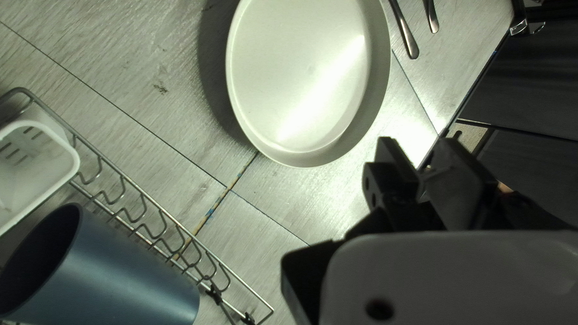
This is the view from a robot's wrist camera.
<question>Looking at this photo, what's the depth of the plate located at <307, 78>? Use mm.</question>
<answer>~419 millimeters</answer>
<question>Point <445, 235> or point <108, 131>: which one is nearer the camera?</question>
<answer>point <445, 235></answer>
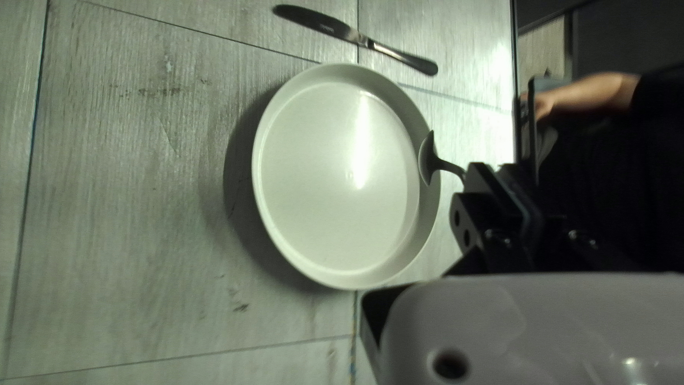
<question>Looking at this photo, what's the depth of point <123, 101>? Use mm.</question>
<answer>~354 millimeters</answer>
<question>Point <289, 367> or point <501, 224>: which one is nearer the camera?</question>
<answer>point <501, 224></answer>
